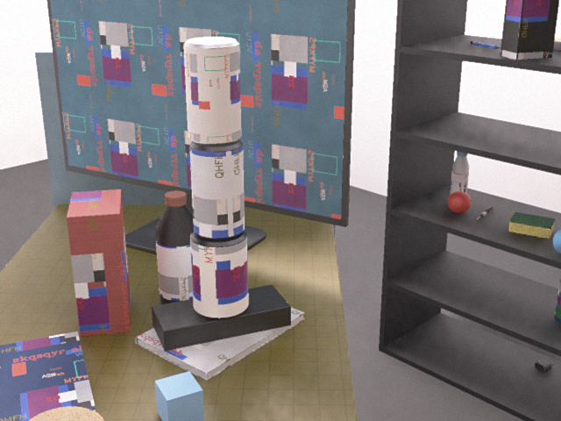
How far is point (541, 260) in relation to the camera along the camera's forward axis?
1.726 meters

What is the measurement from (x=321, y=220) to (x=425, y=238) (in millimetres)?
1101

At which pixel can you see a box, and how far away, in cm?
[202, 330], 95.1 cm

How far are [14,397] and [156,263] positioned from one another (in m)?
0.399

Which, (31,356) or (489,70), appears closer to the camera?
(31,356)

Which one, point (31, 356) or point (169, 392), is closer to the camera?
point (169, 392)

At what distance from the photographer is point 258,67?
1121 mm

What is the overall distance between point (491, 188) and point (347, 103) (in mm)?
2121

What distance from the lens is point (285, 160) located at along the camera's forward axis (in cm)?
115.0

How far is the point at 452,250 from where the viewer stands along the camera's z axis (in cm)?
287.2

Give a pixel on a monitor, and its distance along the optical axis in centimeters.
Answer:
(146,99), 125.0 centimeters

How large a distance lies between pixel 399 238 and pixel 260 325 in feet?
3.815

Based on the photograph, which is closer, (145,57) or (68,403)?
(68,403)

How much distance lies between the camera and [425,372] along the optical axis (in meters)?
2.080

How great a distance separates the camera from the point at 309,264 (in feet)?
3.967

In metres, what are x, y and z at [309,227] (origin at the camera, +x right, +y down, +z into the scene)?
(0.055, 0.032, 1.358)

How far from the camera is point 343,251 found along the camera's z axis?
2867mm

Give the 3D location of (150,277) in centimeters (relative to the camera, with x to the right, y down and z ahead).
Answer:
(-20.8, 10.7, 116.5)

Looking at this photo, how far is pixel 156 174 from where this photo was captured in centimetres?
129.4
